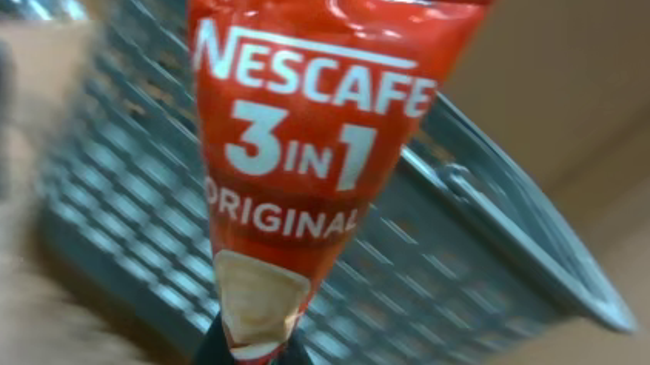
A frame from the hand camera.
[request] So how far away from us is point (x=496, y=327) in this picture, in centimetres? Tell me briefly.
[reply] From the lens, point (x=496, y=327) is about 35.1 centimetres away.
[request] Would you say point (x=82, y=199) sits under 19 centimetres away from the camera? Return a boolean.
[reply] False
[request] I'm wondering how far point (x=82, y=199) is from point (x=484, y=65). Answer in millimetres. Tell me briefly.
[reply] Straight-line distance, point (x=484, y=65) to point (x=82, y=199): 571 millimetres.
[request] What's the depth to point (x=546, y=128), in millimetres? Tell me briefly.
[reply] The camera is separated from point (x=546, y=128) by 739 millimetres.
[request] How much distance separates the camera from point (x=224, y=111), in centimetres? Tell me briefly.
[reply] In camera coordinates, point (x=224, y=111) has a depth of 6.4 centimetres.
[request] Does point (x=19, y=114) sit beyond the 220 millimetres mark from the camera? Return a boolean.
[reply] True
